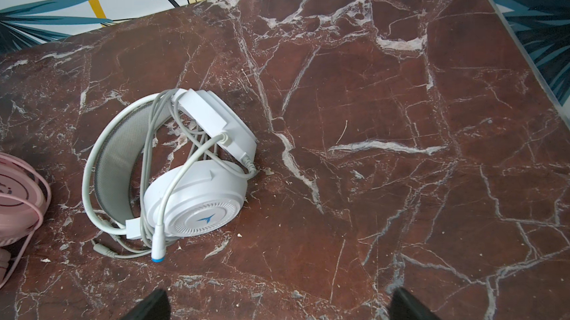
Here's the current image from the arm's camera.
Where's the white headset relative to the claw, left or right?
Left.
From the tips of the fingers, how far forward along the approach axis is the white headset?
10.0 centimetres.
